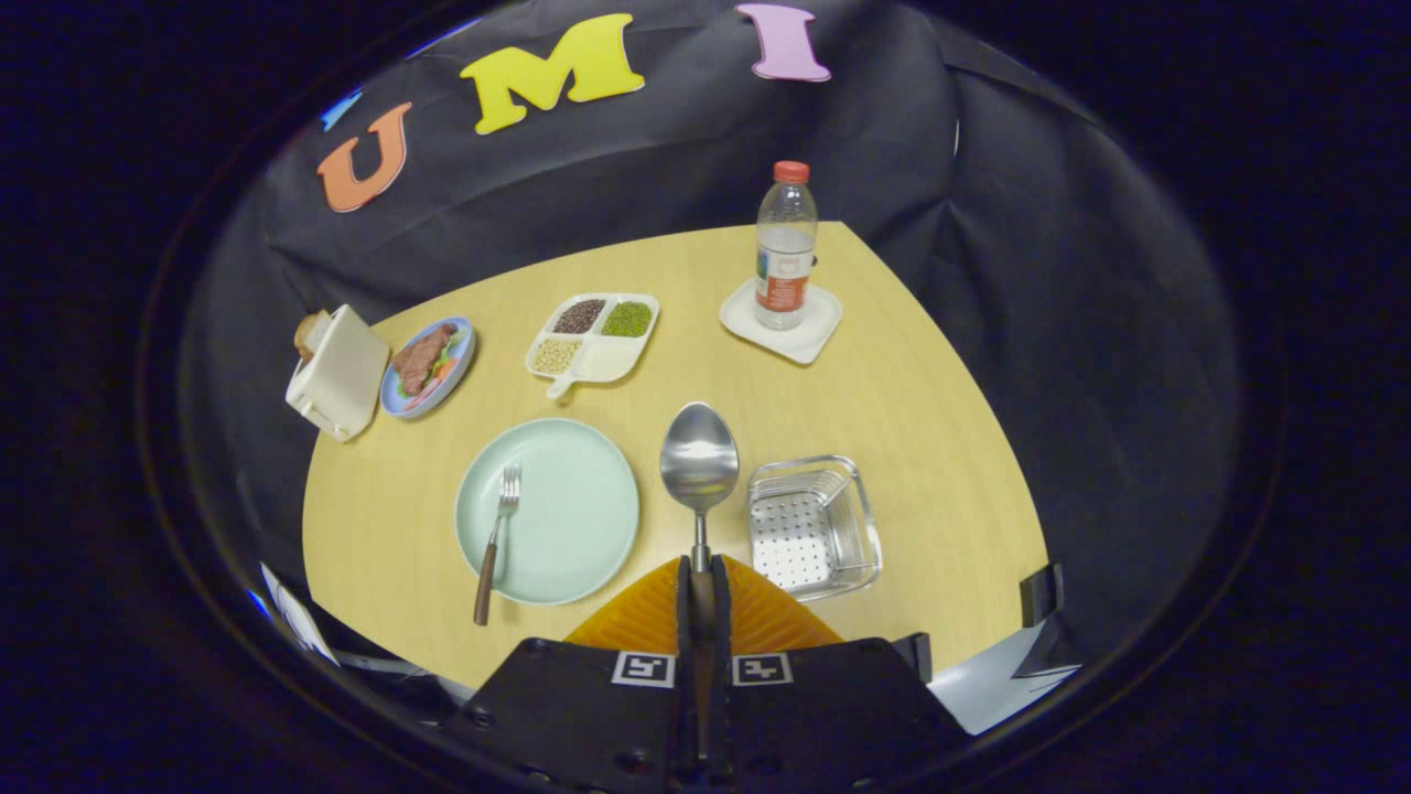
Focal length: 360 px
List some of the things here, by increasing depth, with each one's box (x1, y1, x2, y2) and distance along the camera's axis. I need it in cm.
- clear square basket: [748, 455, 882, 601], 27.7 cm
- plastic bottle: [754, 161, 818, 330], 29.1 cm
- light green plate: [454, 418, 639, 604], 29.8 cm
- fork with brown handle: [474, 464, 521, 625], 31.6 cm
- white divided tray: [525, 292, 660, 399], 41.2 cm

